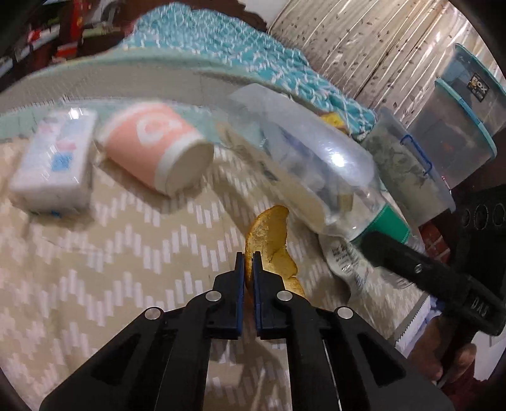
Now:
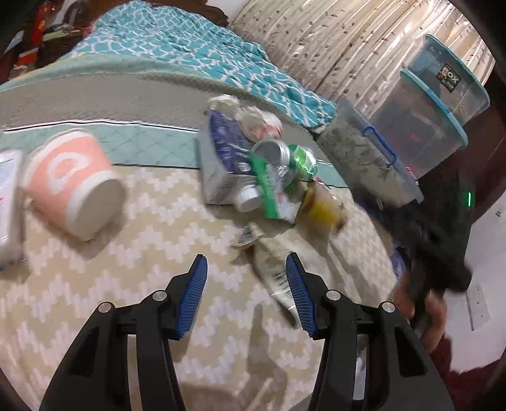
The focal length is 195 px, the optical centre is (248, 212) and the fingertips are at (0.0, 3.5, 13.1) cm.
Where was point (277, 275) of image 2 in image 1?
[335, 250]
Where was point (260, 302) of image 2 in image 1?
[320, 274]
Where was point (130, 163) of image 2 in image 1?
[208, 139]
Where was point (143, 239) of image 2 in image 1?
[222, 204]
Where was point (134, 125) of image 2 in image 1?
[202, 110]
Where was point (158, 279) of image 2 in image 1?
[234, 241]
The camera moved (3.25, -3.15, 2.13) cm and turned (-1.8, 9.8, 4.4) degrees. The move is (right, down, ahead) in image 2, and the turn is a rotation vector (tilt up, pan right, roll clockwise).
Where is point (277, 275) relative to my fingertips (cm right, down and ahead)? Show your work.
Same point in image 1: (335, 250)
Lens distortion: small
With the camera's turn undone = (335, 250) rotated by (1.8, -9.8, -4.4) degrees = (299, 237)
Parallax in y = 237 − 275 = -38 px
Pixels from centre = 237 − 212 = 25 px
Depth = (focal length × move down − pixels from centre × move ahead) / parallax = (195 × (-3.15) − 25 × 2.13) / (-38) = (-614.25 − 53.25) / (-38) = -667.5 / (-38) = 17.6 cm
Right of the camera ≈ 2.7 cm
Down from the camera ≈ 5.9 cm
From the fingertips = (right, down, depth) − fingertips = (2.7, 5.9, 17.6) − (0.0, 3.5, 13.1) = (2.7, 2.4, 4.5) cm
Would the fingertips close on that exact spot? no
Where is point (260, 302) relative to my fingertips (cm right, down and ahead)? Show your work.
Same point in image 1: (320, 274)
Lens distortion: small
With the camera's turn undone = (320, 274) rotated by (1.8, -9.8, -4.4) degrees = (288, 260)
Parallax in y = 260 − 302 = -42 px
Pixels from centre = 260 − 212 = 48 px
Depth = (focal length × move down − pixels from centre × move ahead) / parallax = (195 × (-3.15) − 48 × 2.13) / (-42) = (-614.25 − 102.24) / (-42) = -716.49 / (-42) = 17.1 cm
Right of the camera ≈ 1.1 cm
Down from the camera ≈ 8.6 cm
From the fingertips = (right, down, depth) − fingertips = (1.1, 8.6, 17.1) − (0.0, 3.5, 13.1) = (1.1, 5.1, 4.0) cm
Would the fingertips close on that exact spot? no
